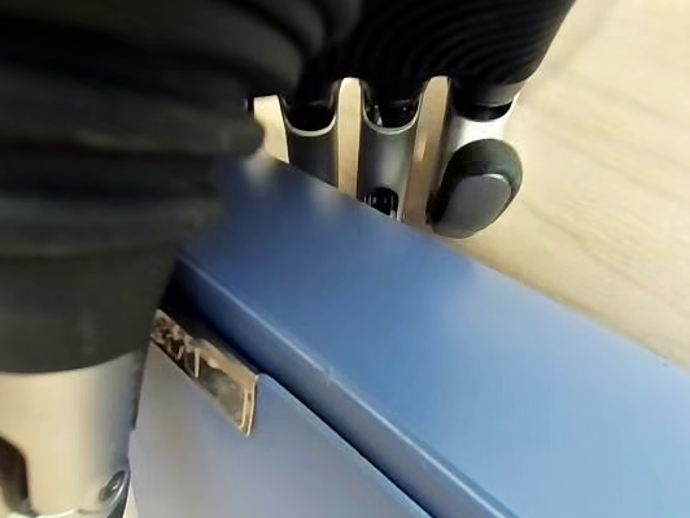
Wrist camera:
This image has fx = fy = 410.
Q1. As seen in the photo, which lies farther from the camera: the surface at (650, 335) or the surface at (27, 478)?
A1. The surface at (650, 335)

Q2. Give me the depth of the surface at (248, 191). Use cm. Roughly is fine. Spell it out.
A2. Ten centimetres

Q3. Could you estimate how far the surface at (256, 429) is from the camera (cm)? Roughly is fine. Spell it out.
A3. Eight centimetres

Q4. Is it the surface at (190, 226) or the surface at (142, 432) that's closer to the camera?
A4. The surface at (190, 226)

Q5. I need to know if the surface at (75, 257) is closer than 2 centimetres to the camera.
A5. Nope

